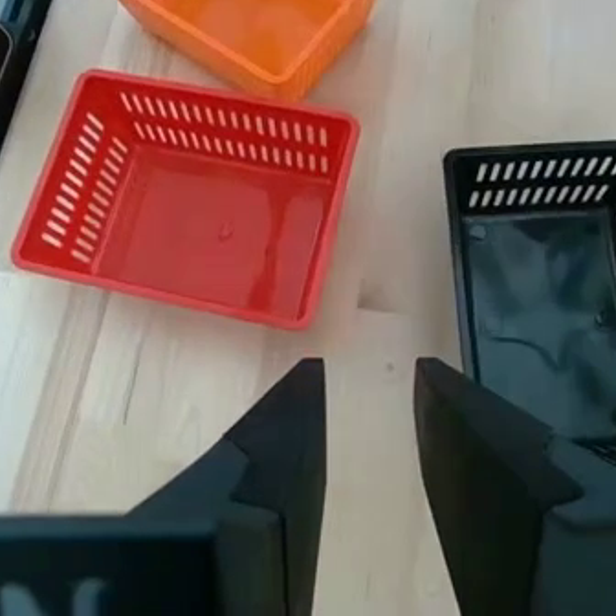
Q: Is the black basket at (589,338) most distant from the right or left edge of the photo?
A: left
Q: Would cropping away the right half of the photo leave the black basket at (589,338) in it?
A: no
